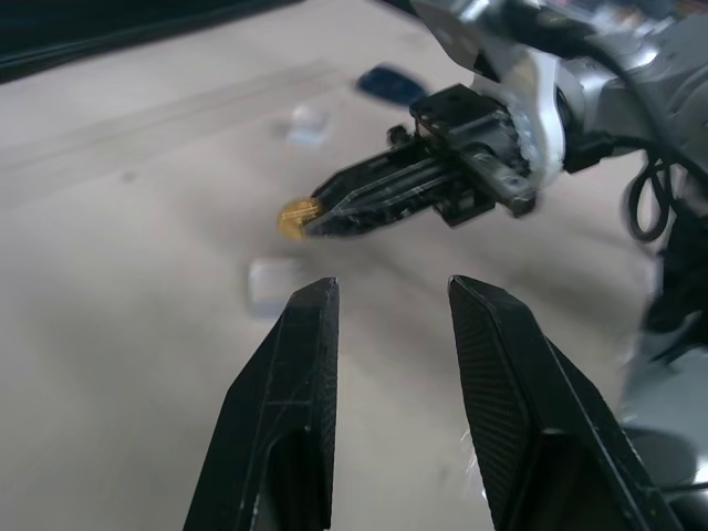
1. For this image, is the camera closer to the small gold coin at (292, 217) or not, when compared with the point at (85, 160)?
Yes.
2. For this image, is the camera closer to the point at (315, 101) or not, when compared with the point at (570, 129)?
No.
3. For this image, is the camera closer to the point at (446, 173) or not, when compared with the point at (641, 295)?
Yes.
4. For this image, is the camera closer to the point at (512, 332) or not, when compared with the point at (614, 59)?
Yes.
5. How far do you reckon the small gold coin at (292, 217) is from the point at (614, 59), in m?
~0.157 m.
